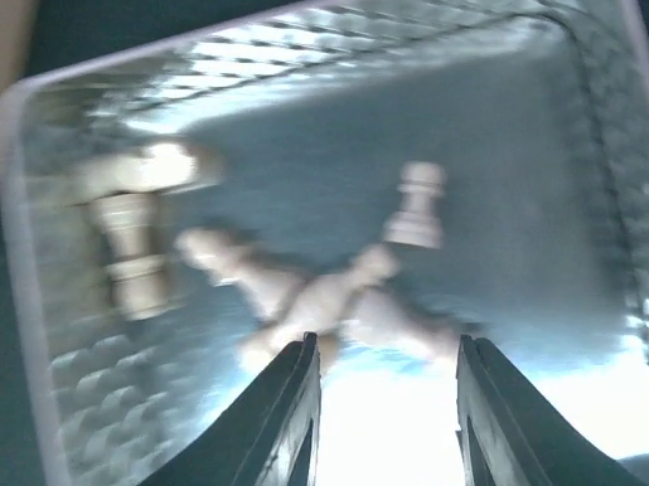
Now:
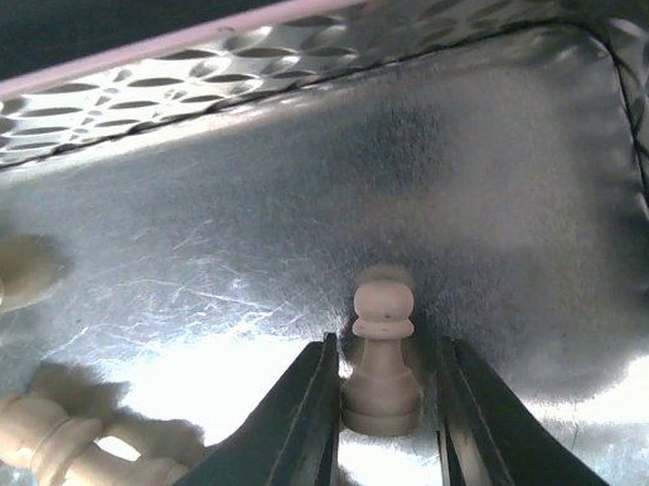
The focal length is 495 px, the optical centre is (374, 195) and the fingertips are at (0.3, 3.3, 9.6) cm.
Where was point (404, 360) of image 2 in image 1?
[433, 212]
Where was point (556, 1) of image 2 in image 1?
out of view
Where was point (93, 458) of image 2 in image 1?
[251, 261]
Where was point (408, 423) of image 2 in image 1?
[434, 245]
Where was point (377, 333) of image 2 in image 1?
[414, 189]
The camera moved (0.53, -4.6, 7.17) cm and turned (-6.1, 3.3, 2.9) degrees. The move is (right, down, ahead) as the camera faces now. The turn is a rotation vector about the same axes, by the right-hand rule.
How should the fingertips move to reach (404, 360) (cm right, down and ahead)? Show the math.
Match in image 1: (433, 212)
Lens distortion: small
Without the rotation = (433, 212) rotated by (6.1, -3.3, -2.9) degrees = (404, 157)
Shift in y = 157 − 360 = -203 px
Pixels from centre = 157 − 195 = -38 px
Depth = (focal length × move down − pixels from centre × move ahead) / shift = (495 × (-4.6) − (-38) × 7.17) / (-203) = (-2277 − (-272.46)) / (-203) = -2004.54 / (-203) = 9.9 cm
Right of the camera = (x − centre x) × depth / focal length = (404 − 374) × 9.9 / 495 = 0.6 cm
Down from the camera = (y − centre y) × depth / focal length = (360 − 195) × 9.9 / 495 = 3.3 cm
From the fingertips = (right, down, depth) − fingertips = (0.6, 3.3, 9.9) − (0.3, 3.3, 9.6) = (0.3, 0.0, 0.3) cm
Would the fingertips close on that exact spot? yes
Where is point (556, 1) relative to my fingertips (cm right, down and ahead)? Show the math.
Match in image 1: out of view, so can't triangulate
Estimated depth ≈ 8.2 cm
Right of the camera = (x − centre x) × depth / focal length = (556 − 374) × 8.2 / 495 = 3.0 cm
Down from the camera = (y − centre y) × depth / focal length = (1 − 195) × 8.2 / 495 = -3.2 cm
From the fingertips = (right, down, depth) − fingertips = (3.0, -3.2, 8.2) − (0.3, 3.3, 9.6) = (2.7, -6.5, -1.4) cm
Would the fingertips close on that exact spot? no
